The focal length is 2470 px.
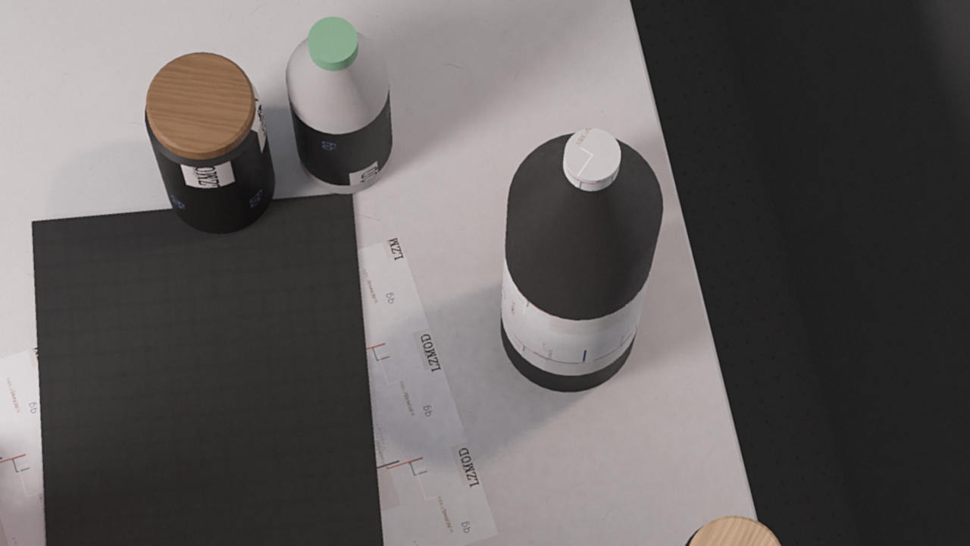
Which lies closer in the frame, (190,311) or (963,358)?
(190,311)

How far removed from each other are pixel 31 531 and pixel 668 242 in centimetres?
45.3

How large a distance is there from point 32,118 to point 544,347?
0.396 metres

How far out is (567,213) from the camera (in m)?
1.346

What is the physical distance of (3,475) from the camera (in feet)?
5.166

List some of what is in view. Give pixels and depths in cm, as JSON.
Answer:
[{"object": "jar", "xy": [210, 142], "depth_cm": 148.8}]

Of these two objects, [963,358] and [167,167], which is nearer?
[167,167]

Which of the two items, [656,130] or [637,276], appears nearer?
[637,276]

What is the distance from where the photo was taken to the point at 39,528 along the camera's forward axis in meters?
1.564

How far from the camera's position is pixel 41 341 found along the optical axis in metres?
1.601

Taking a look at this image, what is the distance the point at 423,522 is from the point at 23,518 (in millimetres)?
254

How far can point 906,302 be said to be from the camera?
212.6cm

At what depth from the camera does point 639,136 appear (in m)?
1.653

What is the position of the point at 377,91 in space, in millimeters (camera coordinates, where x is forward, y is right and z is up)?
(1518, -66, 112)

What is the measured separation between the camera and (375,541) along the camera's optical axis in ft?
5.122

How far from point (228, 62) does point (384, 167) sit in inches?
6.51

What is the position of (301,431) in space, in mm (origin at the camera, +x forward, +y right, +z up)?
(1584, -118, -101)

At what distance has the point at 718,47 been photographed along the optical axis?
105.53 inches
